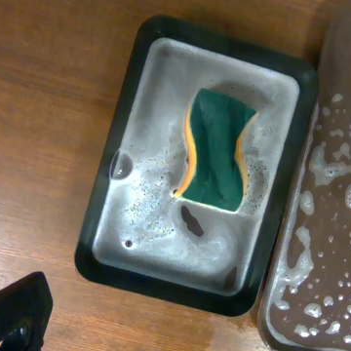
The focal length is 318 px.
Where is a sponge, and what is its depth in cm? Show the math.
Position in the image: (217, 151)
Opposite edges: (211, 204), (225, 95)
Size in the image = √((225 - 211)² + (204 - 95)²) = 110 px
Physical size ≈ 11.1 cm
Depth = focal length · physical size / size in the image = 318 · 11.1 / 110 = 32.1 cm
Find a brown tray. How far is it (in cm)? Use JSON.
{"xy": [334, 224], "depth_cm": 36.3}
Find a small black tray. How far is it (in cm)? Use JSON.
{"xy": [105, 210], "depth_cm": 34.1}
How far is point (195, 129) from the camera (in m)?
0.315
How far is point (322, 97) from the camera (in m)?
0.359
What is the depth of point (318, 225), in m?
0.361
